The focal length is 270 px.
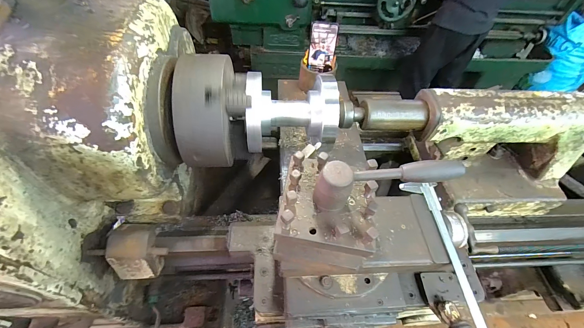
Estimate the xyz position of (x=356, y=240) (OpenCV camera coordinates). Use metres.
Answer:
(0.089, 0.105, 0.373)

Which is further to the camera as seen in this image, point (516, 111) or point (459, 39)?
point (459, 39)

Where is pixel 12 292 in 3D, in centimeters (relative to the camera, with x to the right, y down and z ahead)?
(-46.0, 21.1, 44.6)

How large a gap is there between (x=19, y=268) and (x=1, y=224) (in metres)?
0.077

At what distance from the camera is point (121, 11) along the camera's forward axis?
18.15 inches

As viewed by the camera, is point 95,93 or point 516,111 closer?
point 95,93

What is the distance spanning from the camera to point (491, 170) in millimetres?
736

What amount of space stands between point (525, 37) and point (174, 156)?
267.9cm

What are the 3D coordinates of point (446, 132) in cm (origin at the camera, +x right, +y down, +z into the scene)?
(33.6, -6.8, 59.0)

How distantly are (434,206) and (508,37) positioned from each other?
2.413 m

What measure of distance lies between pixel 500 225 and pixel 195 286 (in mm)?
966

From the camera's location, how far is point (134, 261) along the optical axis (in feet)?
1.893

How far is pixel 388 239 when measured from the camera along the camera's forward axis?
49.7 cm

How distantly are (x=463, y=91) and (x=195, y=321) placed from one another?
97.7cm

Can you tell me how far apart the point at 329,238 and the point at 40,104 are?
44.4 cm

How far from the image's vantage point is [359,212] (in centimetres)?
39.8

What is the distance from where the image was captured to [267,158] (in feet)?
2.952

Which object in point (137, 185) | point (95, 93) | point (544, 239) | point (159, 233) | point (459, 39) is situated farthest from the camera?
point (459, 39)

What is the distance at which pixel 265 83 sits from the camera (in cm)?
201.3

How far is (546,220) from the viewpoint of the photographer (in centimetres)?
73.7

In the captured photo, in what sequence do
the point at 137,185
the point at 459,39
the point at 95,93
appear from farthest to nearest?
the point at 459,39
the point at 137,185
the point at 95,93

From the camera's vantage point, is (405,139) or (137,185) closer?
(137,185)

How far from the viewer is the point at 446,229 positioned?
0.511 meters
